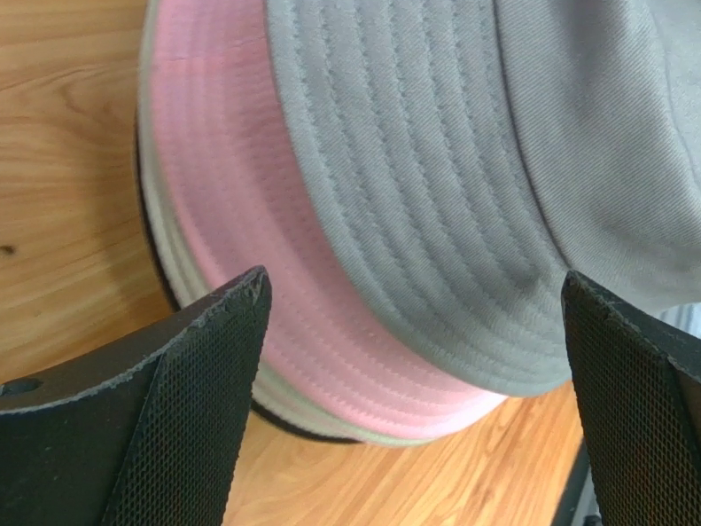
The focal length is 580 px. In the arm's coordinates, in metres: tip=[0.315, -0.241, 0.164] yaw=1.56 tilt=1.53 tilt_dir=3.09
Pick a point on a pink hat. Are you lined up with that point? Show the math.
Pink hat: pixel (209, 101)
Where the gripper would land if lowered straight down: (298, 346)
Error right in the image ≈ -0.053 m
Error up in the image ≈ 0.056 m
Image right, in the arm's axes = (cos(yaw), sin(yaw)) = (cos(1.56), sin(1.56)) = (0.011, 1.000)
Image up, in the arm's axes = (-sin(yaw), cos(yaw)) = (-1.000, 0.011)
Move = error right · image right + error up · image up = -0.053 · (0.011, 1.000) + 0.056 · (-1.000, 0.011) = (-0.057, -0.052) m
Goal = tip + move = (0.315, -0.241) + (-0.057, -0.052) = (0.258, -0.293) m
Length of the move = √((-0.057)² + (-0.052)²) = 0.077 m
Lined up (within 0.02 m)? 0.077 ≥ 0.02, so no
